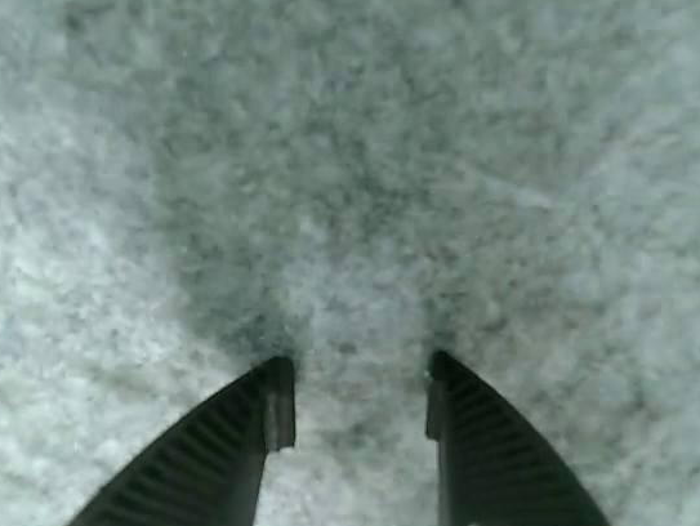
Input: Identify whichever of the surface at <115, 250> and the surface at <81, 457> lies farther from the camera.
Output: surface at <81, 457>
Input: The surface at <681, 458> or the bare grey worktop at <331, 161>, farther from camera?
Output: surface at <681, 458>
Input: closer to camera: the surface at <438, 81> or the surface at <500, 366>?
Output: surface at <438, 81>
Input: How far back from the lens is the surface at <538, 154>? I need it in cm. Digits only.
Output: 9.4
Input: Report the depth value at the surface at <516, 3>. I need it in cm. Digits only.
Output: 8.1
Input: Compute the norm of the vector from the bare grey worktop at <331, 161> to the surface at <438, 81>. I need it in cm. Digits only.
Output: 2.0
